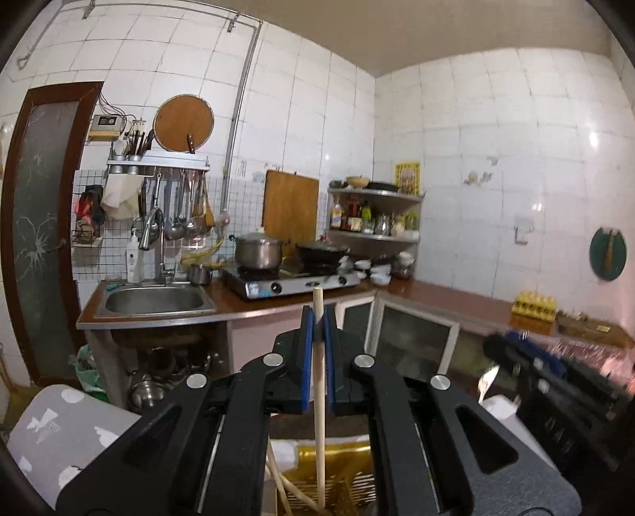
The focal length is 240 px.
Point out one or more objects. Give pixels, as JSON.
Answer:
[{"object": "yellow slotted holder", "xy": [349, 468]}, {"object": "pale wooden stick", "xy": [318, 397]}]

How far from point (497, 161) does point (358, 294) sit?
1.349 metres

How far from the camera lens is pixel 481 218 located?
1.427 metres

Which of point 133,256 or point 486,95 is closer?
point 133,256

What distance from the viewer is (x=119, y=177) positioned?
84.9 cm

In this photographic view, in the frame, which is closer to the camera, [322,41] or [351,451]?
[351,451]

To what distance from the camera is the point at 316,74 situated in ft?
5.372

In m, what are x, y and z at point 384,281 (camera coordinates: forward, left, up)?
(1.555, -0.438, -0.185)

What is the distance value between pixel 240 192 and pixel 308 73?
114.9 cm

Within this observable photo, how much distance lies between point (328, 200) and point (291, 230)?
0.415 m

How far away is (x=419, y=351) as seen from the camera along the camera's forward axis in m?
1.241

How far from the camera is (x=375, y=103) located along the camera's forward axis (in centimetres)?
210.7

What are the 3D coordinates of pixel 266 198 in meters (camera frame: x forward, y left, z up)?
(1.533, 0.329, 0.351)

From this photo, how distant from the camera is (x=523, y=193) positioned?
1159mm

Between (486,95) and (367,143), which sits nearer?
(486,95)

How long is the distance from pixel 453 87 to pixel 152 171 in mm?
2228

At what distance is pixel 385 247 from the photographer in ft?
6.541

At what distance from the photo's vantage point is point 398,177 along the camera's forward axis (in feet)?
6.446
